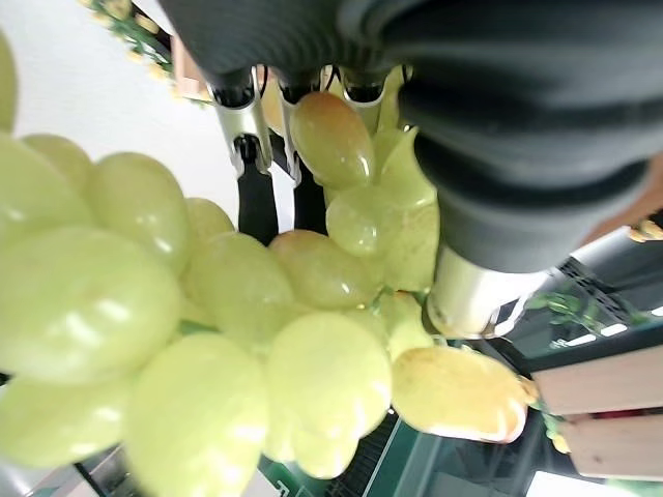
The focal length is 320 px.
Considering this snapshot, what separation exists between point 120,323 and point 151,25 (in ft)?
2.333

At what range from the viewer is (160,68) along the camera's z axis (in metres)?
0.561

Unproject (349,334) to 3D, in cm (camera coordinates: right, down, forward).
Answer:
(0.3, 2.0, 9.3)

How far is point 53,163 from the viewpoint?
80mm

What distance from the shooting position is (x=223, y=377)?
3.14 inches

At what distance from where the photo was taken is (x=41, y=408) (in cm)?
7.5

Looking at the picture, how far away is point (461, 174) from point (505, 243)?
0.020 metres

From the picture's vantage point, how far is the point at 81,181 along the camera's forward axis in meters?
0.083

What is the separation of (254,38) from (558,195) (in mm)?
72

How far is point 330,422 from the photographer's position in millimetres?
84

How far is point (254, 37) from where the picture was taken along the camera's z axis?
2.89 inches

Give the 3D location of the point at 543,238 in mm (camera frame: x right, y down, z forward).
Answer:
(43, -6, 69)

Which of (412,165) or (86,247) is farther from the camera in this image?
(412,165)

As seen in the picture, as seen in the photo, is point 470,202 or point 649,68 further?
point 470,202

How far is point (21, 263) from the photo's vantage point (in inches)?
2.47

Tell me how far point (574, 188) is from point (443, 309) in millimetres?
53

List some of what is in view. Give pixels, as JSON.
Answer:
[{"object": "grapes", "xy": [208, 331]}]
